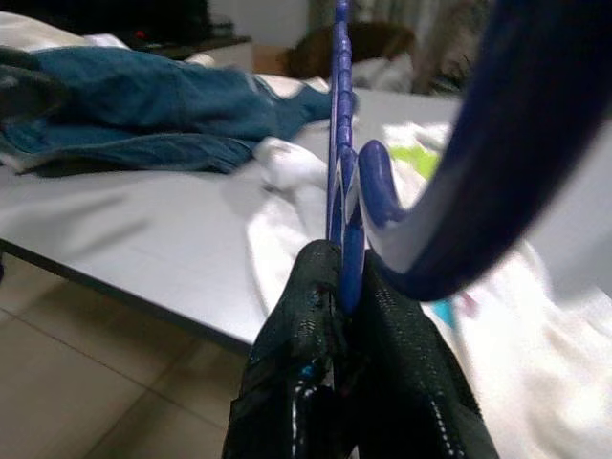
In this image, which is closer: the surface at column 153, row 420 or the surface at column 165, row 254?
surface at column 165, row 254

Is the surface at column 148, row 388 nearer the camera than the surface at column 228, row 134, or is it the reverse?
surface at column 228, row 134

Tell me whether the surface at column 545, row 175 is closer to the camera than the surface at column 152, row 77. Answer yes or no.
yes

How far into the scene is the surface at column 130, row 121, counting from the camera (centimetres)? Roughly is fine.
45

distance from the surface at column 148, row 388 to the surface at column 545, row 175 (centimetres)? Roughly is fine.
107

